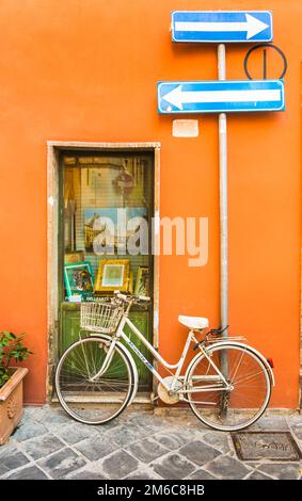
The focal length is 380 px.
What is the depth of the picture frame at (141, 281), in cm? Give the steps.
Edges: (142, 266), (142, 295)
Actual span ≈ 33.4 cm
Span in pixels = 295 - 266 = 29 px
Distance = focal length * actual span / span in pixels = 380 * 33.4 / 29 = 437.7 cm
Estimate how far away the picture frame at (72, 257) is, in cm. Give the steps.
Edges: (64, 258), (84, 255)
Actual span ≈ 23.3 cm
Span in pixels = sqrt((84 - 64)^2 + (258 - 255)^2) = 20 px
Distance = focal length * actual span / span in pixels = 380 * 23.3 / 20 = 442.7 cm
